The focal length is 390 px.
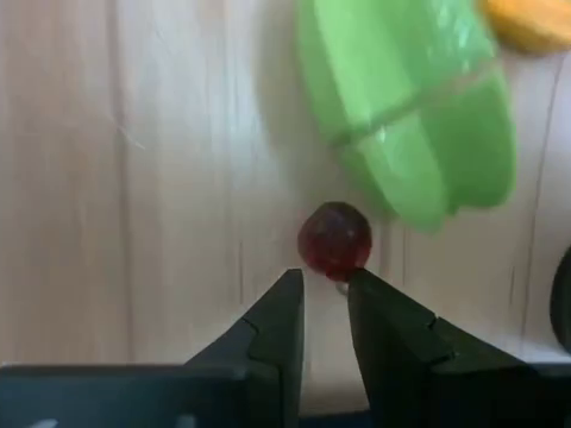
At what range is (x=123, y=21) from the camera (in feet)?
0.306

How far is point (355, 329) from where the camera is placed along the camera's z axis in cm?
9.5

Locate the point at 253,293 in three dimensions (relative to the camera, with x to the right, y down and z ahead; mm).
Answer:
(-9, 23, 113)

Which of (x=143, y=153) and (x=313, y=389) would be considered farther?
(x=313, y=389)

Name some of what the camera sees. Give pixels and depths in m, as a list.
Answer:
- green veg (407,107): 0.084 m
- cherry (334,238): 0.111 m

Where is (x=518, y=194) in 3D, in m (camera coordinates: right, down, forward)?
(0.089, -0.008, 0.147)

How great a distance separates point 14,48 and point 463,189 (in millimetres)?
107

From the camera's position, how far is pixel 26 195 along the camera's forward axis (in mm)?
90

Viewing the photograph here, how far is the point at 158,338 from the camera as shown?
0.344 feet

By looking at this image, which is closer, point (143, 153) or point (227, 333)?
point (227, 333)

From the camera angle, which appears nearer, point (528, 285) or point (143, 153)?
point (143, 153)

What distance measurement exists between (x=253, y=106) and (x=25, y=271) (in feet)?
0.231

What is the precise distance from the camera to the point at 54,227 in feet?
0.305

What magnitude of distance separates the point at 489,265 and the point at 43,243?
0.146 metres

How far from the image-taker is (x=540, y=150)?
0.486ft

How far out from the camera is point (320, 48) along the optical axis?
86mm

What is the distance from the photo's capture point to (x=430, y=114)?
0.277 feet

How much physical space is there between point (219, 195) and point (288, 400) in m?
0.059
